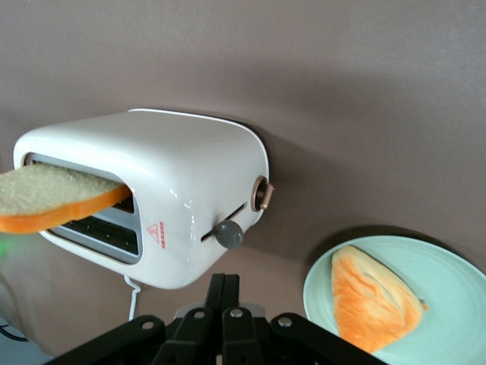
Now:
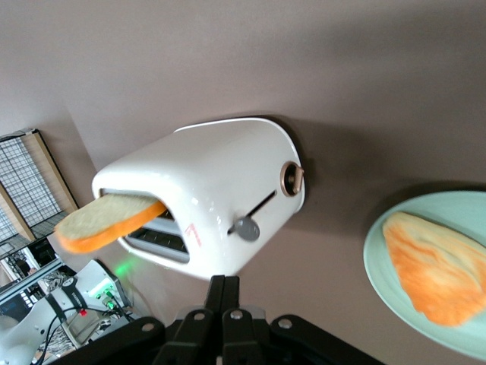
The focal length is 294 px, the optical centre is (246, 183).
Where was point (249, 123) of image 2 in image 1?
[229, 126]
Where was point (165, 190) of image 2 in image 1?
[138, 177]
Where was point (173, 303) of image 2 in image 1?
[56, 303]
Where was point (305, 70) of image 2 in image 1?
[299, 92]
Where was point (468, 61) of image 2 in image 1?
[440, 131]
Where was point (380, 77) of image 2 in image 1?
[367, 121]
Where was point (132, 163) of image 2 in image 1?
[89, 134]
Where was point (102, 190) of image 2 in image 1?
[29, 155]
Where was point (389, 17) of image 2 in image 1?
[390, 72]
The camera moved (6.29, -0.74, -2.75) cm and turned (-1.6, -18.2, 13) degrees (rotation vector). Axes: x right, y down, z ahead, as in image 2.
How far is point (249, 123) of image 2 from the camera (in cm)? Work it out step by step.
Same point in image 1: (229, 126)
Lens distortion: small
Without the rotation = (229, 126) rotated by (1.6, 18.2, -13) degrees = (309, 110)
Shift in x = 309 − 249 = 60 px
Pixels from centre = 309 − 246 = 63 px
Depth = (focal length × move right − pixels from centre × move ahead) ÷ shift = (294 × 6.29 − 63 × (-2.75)) ÷ 60 = (1849.26 − (-173.25)) ÷ 60 = 2022.51 ÷ 60 = 33.7 cm
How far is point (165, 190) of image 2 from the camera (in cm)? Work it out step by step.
Same point in image 1: (138, 177)
Lens distortion: small
Without the rotation = (138, 177) rotated by (1.6, 18.2, -13) degrees = (236, 182)
Shift in x = 236 − 165 = 71 px
Pixels from centre = 236 − 246 = -10 px
Depth = (focal length × move right − pixels from centre × move ahead) ÷ shift = (294 × 6.29 − (-10) × (-2.75)) ÷ 71 = (1849.26 − 27.5) ÷ 71 = 1821.76 ÷ 71 = 25.7 cm
